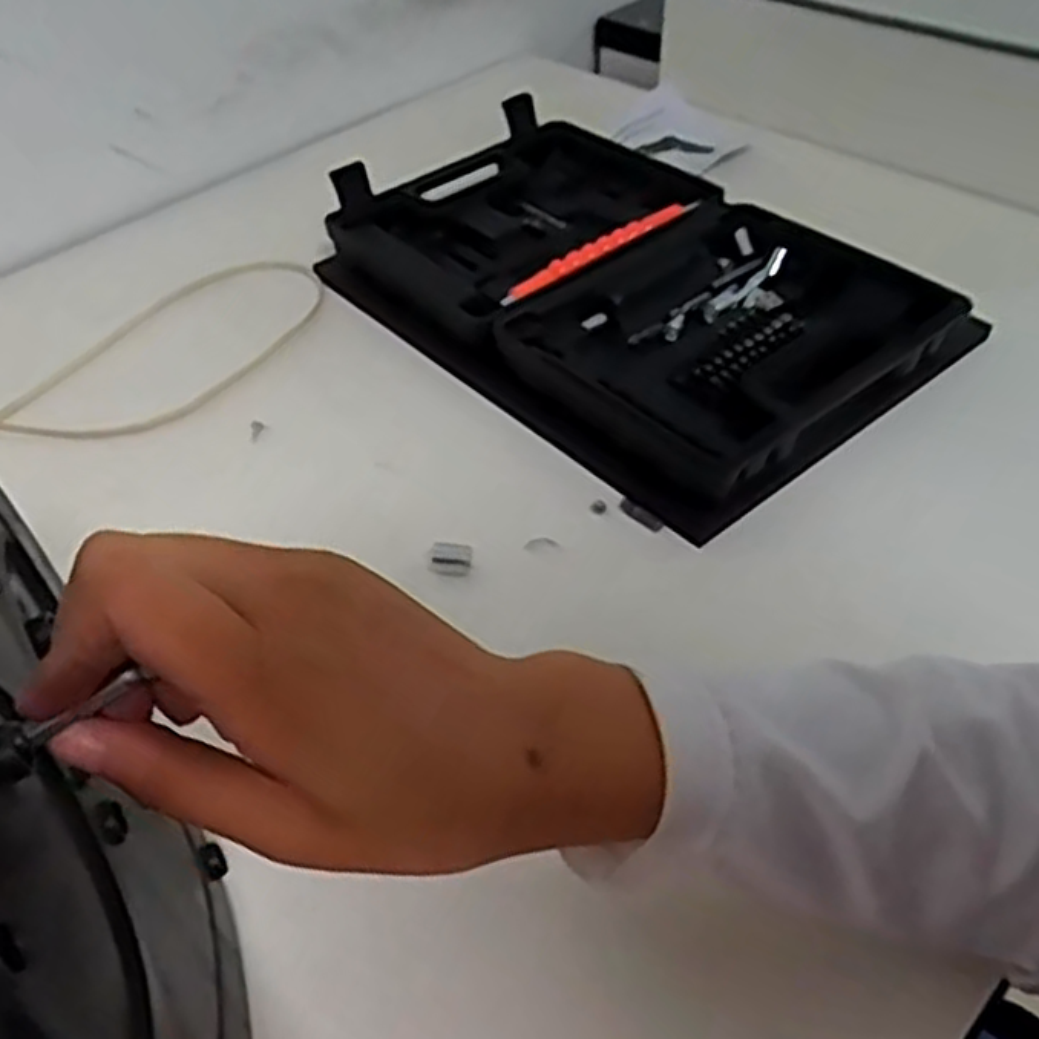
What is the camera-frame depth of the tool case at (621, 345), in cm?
60.2
